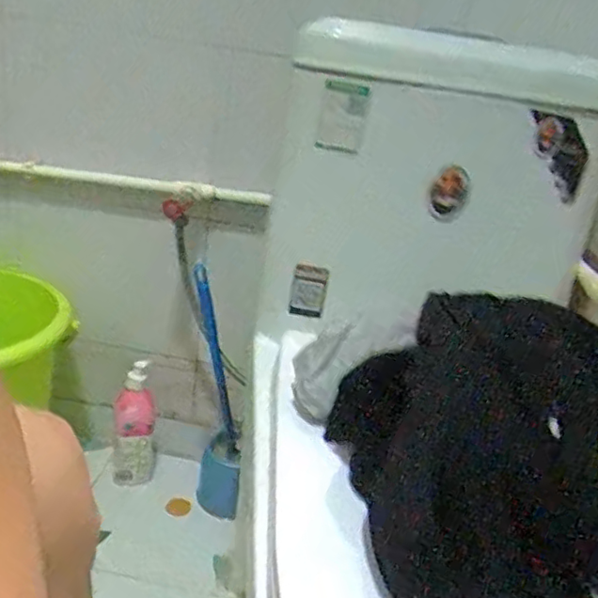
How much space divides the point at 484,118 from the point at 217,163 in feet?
1.322

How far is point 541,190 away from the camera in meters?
0.648

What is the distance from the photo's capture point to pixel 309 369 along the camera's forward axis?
49.2 cm

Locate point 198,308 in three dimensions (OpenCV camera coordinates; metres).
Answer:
(-0.151, 0.015, 0.920)

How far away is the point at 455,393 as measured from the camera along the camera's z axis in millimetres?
414

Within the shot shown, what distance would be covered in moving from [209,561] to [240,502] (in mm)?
96

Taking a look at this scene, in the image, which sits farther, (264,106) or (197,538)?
(197,538)

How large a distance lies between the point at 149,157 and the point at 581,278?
63.2 cm

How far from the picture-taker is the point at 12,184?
96.1 centimetres

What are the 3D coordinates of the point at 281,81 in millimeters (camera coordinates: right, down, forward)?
(-20, -246, 687)

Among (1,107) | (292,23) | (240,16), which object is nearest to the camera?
(292,23)

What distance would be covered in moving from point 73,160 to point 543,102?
69.4cm

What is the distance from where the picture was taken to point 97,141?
3.100ft

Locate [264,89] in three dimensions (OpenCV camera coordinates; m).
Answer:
(-0.041, -0.251, 0.730)

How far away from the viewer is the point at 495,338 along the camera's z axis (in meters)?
0.430

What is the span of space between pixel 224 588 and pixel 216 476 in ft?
0.594

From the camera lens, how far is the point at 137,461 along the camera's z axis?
1.002 m

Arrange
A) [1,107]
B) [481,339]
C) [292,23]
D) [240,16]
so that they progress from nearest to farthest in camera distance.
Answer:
[481,339] → [292,23] → [240,16] → [1,107]

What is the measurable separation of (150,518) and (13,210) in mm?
547

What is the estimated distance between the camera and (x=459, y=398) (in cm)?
41.2

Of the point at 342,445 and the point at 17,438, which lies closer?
the point at 17,438

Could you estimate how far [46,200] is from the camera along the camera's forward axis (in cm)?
96.2
